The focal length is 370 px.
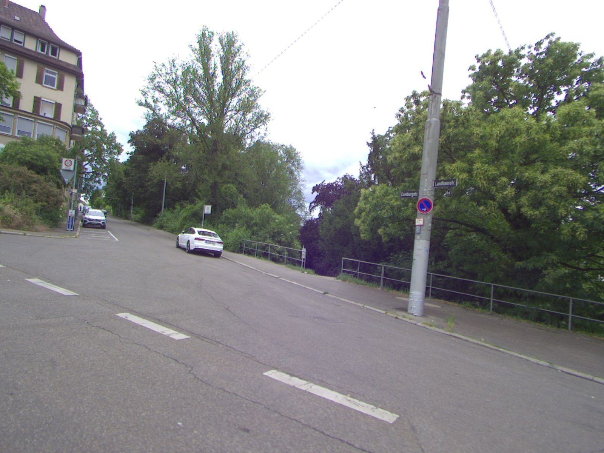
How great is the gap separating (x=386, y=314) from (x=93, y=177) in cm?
6694

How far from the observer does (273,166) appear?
40530mm

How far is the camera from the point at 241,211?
95.4 feet

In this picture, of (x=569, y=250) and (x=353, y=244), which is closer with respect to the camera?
(x=569, y=250)

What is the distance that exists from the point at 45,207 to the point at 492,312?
2352 centimetres

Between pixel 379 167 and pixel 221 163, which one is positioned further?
pixel 221 163

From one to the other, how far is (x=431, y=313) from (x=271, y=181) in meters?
29.6

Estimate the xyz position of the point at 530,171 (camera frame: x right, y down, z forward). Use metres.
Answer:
(6.01, -1.40, 9.69)

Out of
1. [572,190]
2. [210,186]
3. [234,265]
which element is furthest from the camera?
[210,186]

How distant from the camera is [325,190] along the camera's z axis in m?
45.4

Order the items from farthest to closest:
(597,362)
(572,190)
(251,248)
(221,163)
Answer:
(221,163)
(251,248)
(572,190)
(597,362)

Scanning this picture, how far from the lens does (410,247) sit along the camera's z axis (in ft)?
63.1

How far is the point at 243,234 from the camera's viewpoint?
83.5ft

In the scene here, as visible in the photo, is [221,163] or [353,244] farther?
[221,163]

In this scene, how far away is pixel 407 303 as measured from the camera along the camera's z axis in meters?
11.8

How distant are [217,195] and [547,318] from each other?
3033 centimetres

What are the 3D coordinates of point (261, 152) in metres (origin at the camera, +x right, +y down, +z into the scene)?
(-4.48, -7.85, 41.47)

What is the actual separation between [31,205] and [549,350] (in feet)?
74.2

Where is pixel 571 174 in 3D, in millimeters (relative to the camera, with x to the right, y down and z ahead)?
(6312, -1176, 8601)

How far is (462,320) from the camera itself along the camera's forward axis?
9987 millimetres

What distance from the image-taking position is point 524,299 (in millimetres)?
12690

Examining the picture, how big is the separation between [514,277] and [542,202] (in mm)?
5664

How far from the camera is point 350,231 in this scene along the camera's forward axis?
2077cm
